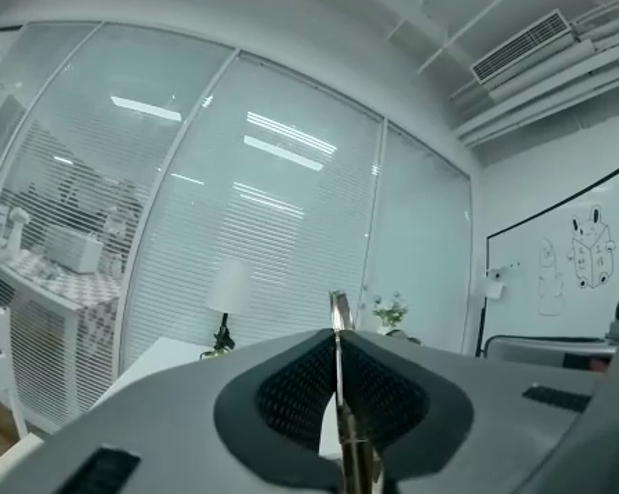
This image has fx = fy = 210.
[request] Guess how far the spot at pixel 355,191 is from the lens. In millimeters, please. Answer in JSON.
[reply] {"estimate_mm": 1124}
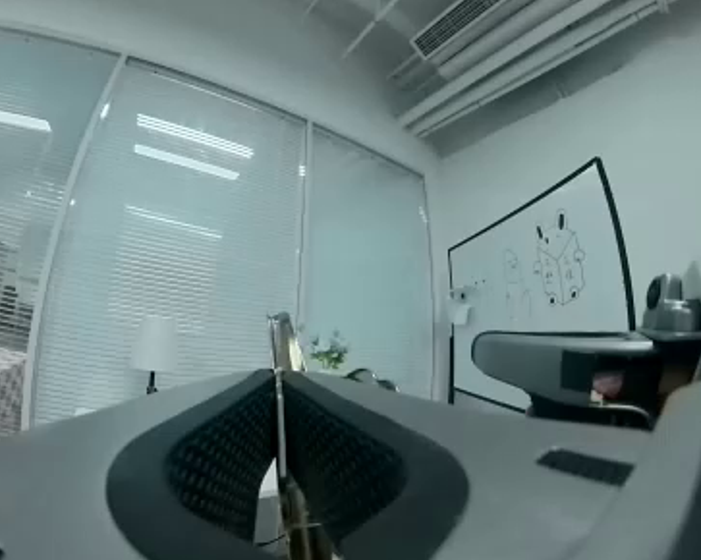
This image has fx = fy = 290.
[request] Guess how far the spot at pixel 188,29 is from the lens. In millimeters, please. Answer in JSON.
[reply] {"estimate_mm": 1065}
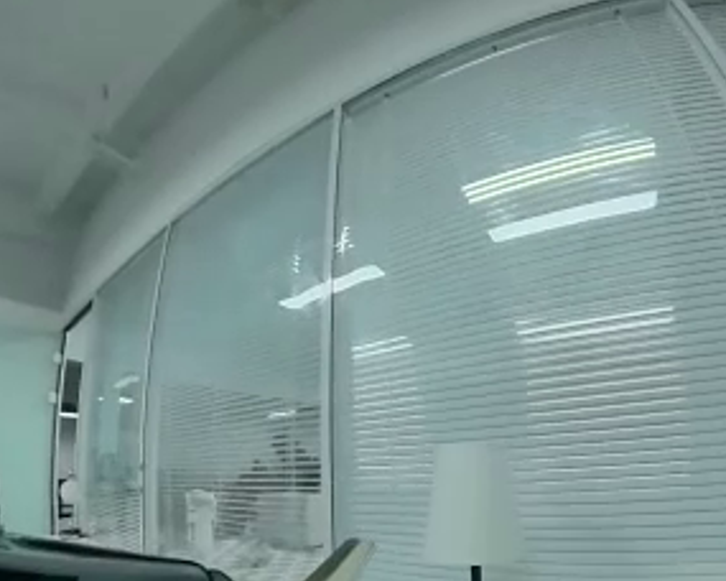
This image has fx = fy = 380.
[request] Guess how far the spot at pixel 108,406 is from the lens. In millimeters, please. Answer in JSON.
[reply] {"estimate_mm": 1880}
